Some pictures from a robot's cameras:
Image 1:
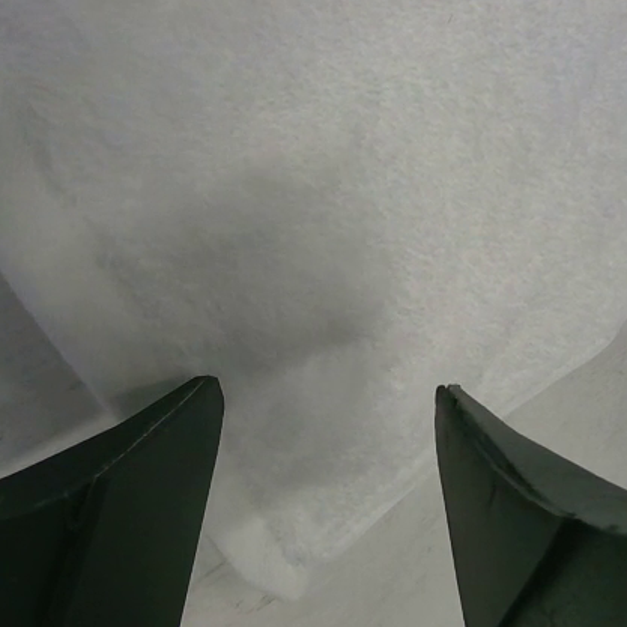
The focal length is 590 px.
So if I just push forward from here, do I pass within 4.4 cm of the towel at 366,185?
Yes
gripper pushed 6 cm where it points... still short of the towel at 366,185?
No
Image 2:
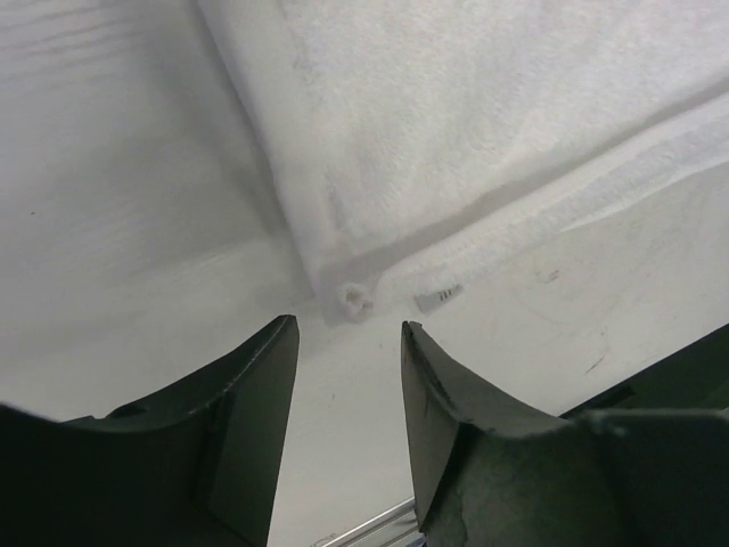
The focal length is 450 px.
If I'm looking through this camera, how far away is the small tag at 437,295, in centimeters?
Around 23.4 cm
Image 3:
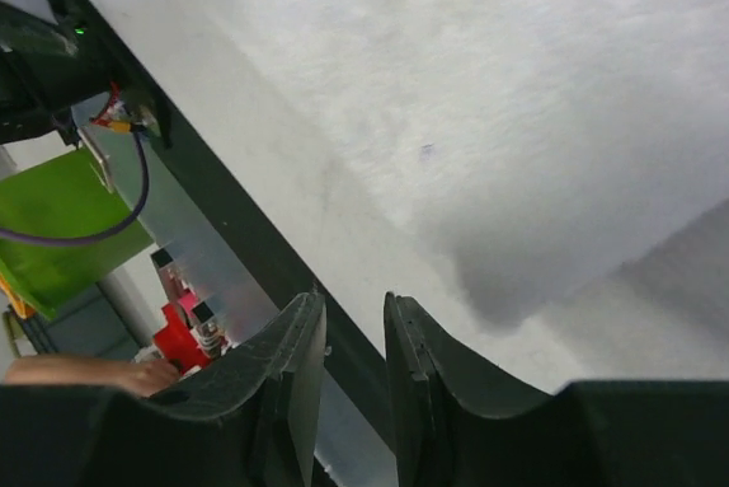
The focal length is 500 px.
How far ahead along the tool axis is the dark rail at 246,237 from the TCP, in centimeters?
Around 18.7 cm
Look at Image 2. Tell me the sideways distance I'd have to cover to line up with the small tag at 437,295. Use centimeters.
4.3 cm to the right
